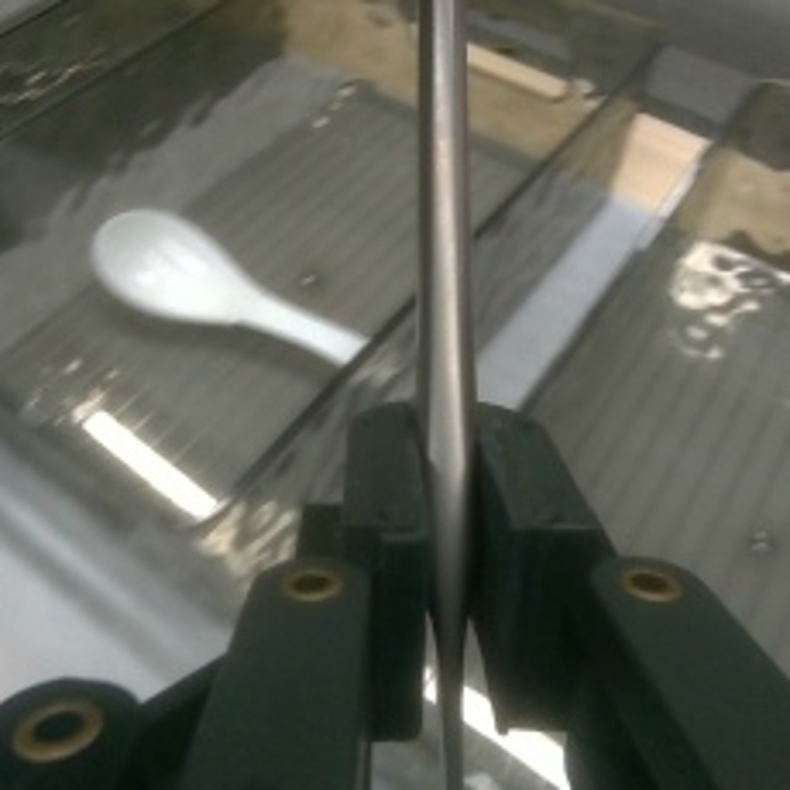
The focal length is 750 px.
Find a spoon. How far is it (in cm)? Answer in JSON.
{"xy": [197, 286], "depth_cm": 28.6}
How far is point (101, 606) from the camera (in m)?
0.23
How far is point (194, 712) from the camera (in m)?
0.06
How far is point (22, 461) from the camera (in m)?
0.26
